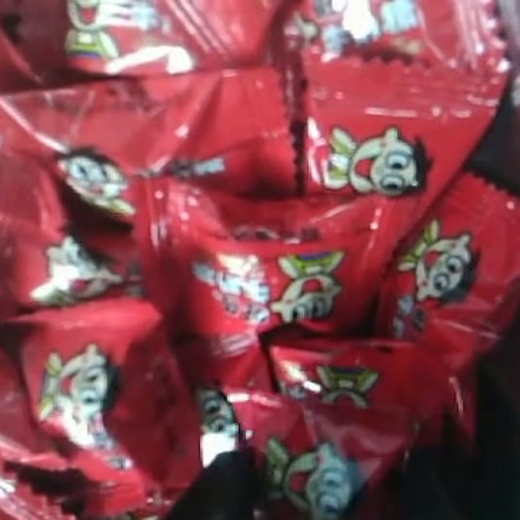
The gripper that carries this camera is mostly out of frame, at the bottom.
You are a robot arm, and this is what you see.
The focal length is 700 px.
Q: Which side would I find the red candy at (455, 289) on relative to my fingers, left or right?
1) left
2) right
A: 2) right
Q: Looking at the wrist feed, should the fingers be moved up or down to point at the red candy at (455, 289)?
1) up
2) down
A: 1) up
